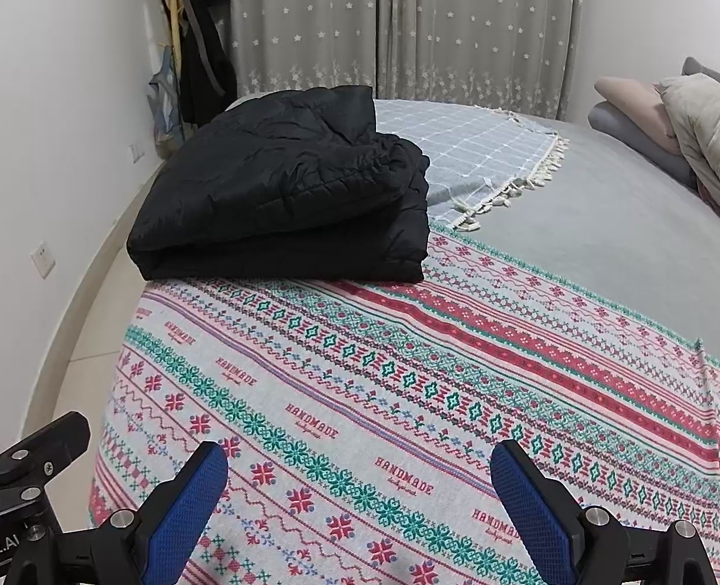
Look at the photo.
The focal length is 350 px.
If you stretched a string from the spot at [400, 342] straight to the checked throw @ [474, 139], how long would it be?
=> 65.4 cm
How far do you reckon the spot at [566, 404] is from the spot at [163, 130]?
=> 189.9 cm
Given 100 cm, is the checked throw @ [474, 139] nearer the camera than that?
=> Yes
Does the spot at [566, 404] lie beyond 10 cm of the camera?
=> Yes
